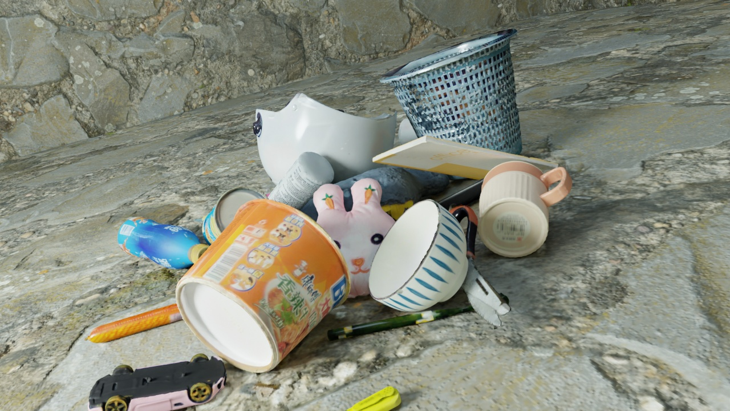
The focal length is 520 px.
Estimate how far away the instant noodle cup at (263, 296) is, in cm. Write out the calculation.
Edges: (201, 342), (319, 224)
Real size across the line of sight ≈ 16.7 cm
Size in the image = √((319 − 201)² + (342 − 224)²) = 167 px
Depth = focal length × real size ÷ size in the image = 520 × 16.7 ÷ 167 = 52.0 cm
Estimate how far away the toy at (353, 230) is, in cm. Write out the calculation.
Edges: (325, 184), (369, 294)
Real size across the line of sight ≈ 14.2 cm
Size in the image = √((369 − 325)² + (294 − 184)²) = 118 px
Depth = focal length × real size ÷ size in the image = 520 × 14.2 ÷ 118 = 62.6 cm
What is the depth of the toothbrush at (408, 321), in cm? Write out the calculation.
Edges: (327, 335), (472, 307)
Real size across the line of sight ≈ 14.9 cm
Size in the image = √((472 − 327)² + (335 − 307)²) = 148 px
Depth = focal length × real size ÷ size in the image = 520 × 14.9 ÷ 148 = 52.4 cm
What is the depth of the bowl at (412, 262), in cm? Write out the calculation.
Edges: (421, 201), (421, 310)
Real size across the line of sight ≈ 11.2 cm
Size in the image = 310 − 201 = 109 px
Depth = focal length × real size ÷ size in the image = 520 × 11.2 ÷ 109 = 53.4 cm
